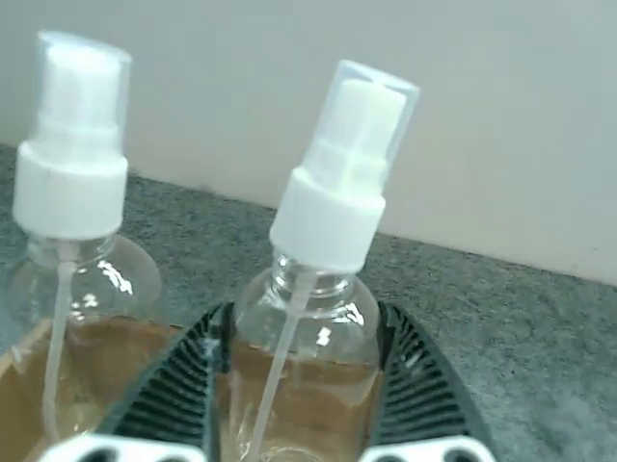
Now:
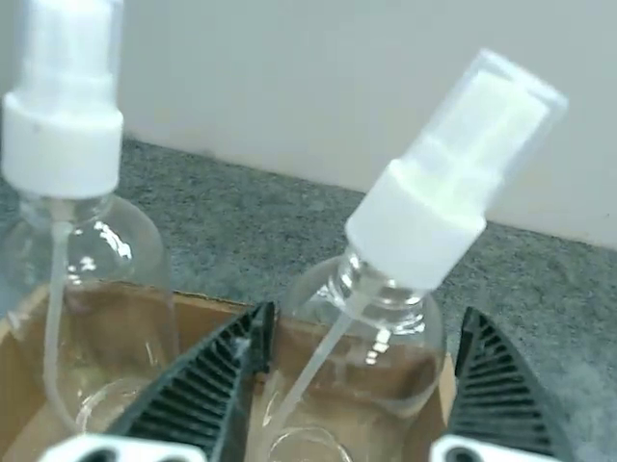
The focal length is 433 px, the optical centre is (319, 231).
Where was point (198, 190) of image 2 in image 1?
[196, 224]
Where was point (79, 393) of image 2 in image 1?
[76, 427]
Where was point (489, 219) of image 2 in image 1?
[480, 253]
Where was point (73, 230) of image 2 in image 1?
[78, 269]
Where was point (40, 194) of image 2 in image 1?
[48, 236]
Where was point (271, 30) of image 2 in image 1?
[268, 74]
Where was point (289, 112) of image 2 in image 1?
[285, 150]
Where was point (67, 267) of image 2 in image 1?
[71, 303]
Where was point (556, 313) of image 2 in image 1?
[547, 346]
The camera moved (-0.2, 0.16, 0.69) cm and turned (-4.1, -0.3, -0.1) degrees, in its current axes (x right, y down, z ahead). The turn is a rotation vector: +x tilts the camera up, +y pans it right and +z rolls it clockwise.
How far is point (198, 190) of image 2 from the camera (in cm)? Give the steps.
In image 1: (196, 224)
Lens distortion: small
Corrected for the turn = (196, 224) rotated by (4.1, 0.3, 0.1) degrees = (198, 193)
Disparity in y = 193 - 190 = 3 px, too small to triangulate
Depth ~ 29.6 cm
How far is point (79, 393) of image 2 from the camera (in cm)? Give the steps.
In image 1: (76, 427)
Lens distortion: small
Corrected for the turn = (76, 427) rotated by (4.1, 0.3, 0.1) degrees = (86, 390)
Disparity in x = 86 - 79 = 7 px, too small to triangulate
Depth ~ 13.5 cm
